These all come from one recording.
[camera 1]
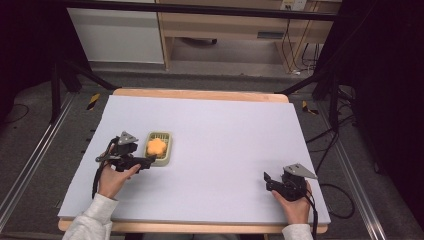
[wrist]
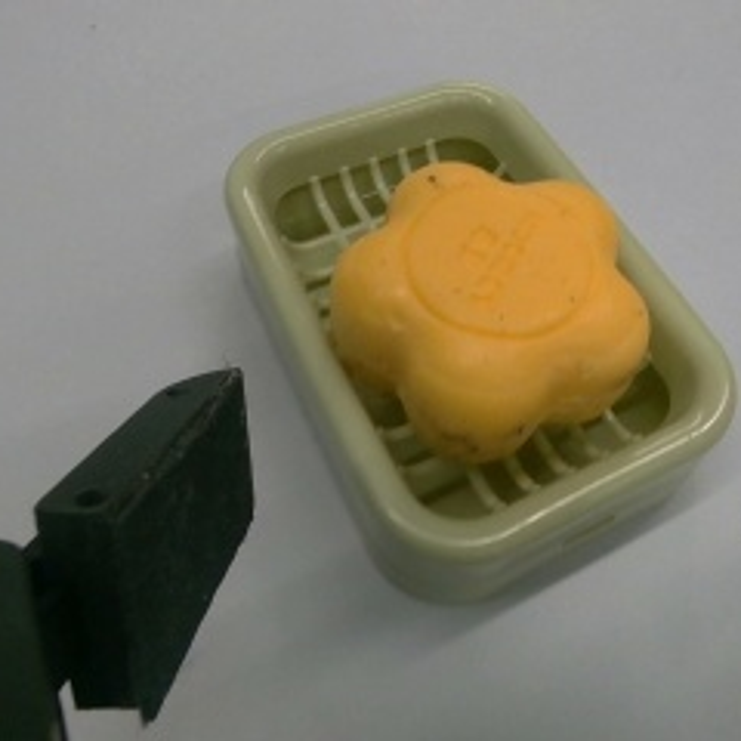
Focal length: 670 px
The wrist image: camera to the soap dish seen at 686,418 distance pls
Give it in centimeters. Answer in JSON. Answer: {"result_cm": 13.9}
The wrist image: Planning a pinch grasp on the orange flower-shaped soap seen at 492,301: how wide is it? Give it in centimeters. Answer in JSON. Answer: {"result_cm": 6.2}
